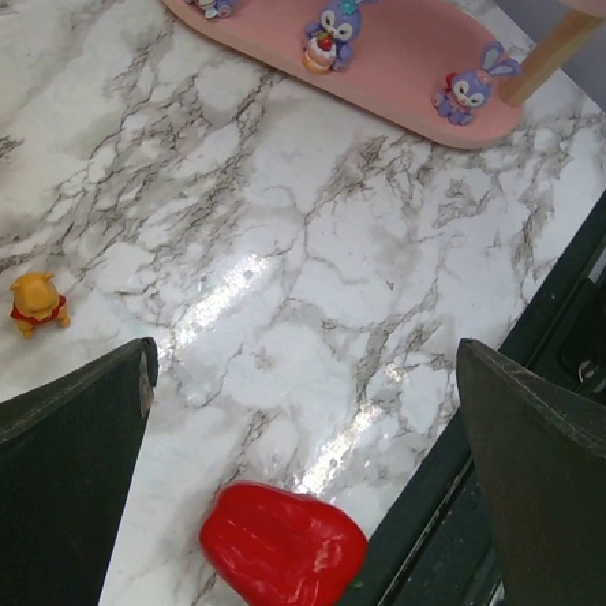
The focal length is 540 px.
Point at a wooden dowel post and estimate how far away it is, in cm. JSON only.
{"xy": [576, 26], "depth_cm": 46.1}
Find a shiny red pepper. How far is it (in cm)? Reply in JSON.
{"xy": [285, 547], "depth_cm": 29.5}
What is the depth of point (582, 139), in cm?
62.3
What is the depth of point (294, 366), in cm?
39.8
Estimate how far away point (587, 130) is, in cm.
63.5
